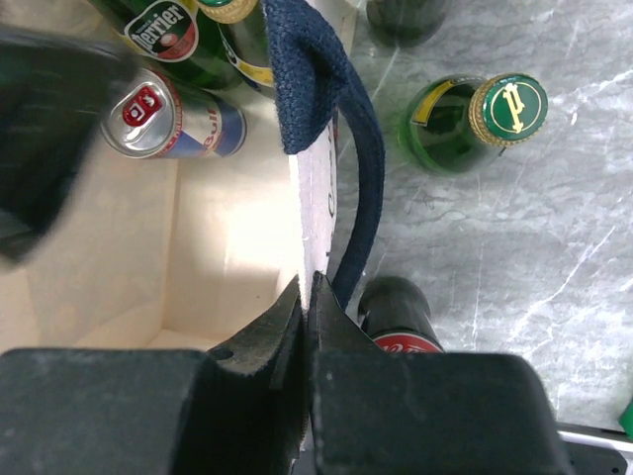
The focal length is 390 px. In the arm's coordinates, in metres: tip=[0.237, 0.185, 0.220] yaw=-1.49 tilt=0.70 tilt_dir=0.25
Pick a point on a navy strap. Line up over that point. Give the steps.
Navy strap: pixel (317, 79)
Going straight down, the gripper lands at: (353, 213)
Error right in the image ≈ 0.008 m (measured parallel to the ground, though from here the point appears left of the landing spot)
Error up in the image ≈ 0.068 m
Image right, in the arm's axes = (cos(yaw), sin(yaw)) = (cos(-1.49), sin(-1.49)) = (0.081, -0.997)
Image up, in the arm's axes = (-sin(yaw), cos(yaw)) = (0.997, 0.081)
Move = error right * image right + error up * image up = 0.008 * (0.081, -0.997) + 0.068 * (0.997, 0.081) = (0.068, -0.002) m
Target = tip + move = (0.237, 0.185) + (0.068, -0.002) = (0.305, 0.183) m
Distance to move = sqrt(0.068^2 + (-0.002)^2) = 0.068 m
Already lined up (within 0.02 m)? 0.068 >= 0.02, so no
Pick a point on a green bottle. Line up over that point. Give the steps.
Green bottle: pixel (460, 123)
Going straight down, the gripper lands at: (353, 213)
Error right in the image ≈ 0.062 m
Error up in the image ≈ 0.064 m
Image right, in the arm's axes = (cos(yaw), sin(yaw)) = (cos(-1.49), sin(-1.49)) = (0.081, -0.997)
Image up, in the arm's axes = (-sin(yaw), cos(yaw)) = (0.997, 0.081)
Move = error right * image right + error up * image up = 0.062 * (0.081, -0.997) + 0.064 * (0.997, 0.081) = (0.069, -0.057) m
Target = tip + move = (0.237, 0.185) + (0.069, -0.057) = (0.306, 0.128) m
Distance to move = sqrt(0.069^2 + (-0.057)^2) = 0.089 m
Already lined up (within 0.02 m)? 0.089 >= 0.02, so no
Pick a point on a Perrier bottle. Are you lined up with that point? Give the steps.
Perrier bottle: pixel (168, 32)
Going straight down, the gripper lands at: (353, 213)
Error right in the image ≈ -0.100 m
Error up in the image ≈ 0.120 m
Image right, in the arm's axes = (cos(yaw), sin(yaw)) = (cos(-1.49), sin(-1.49)) = (0.081, -0.997)
Image up, in the arm's axes = (-sin(yaw), cos(yaw)) = (0.997, 0.081)
Move = error right * image right + error up * image up = -0.100 * (0.081, -0.997) + 0.120 * (0.997, 0.081) = (0.112, 0.109) m
Target = tip + move = (0.237, 0.185) + (0.112, 0.109) = (0.349, 0.294) m
Distance to move = sqrt(0.112^2 + 0.109^2) = 0.156 m
Lined up (within 0.02 m)? 0.156 >= 0.02, so no
